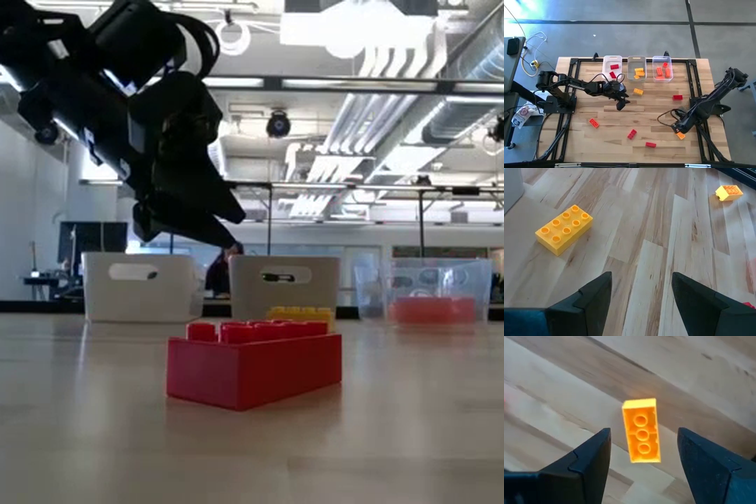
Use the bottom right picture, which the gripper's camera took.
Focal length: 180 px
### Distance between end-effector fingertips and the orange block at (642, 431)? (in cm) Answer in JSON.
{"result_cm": 7}

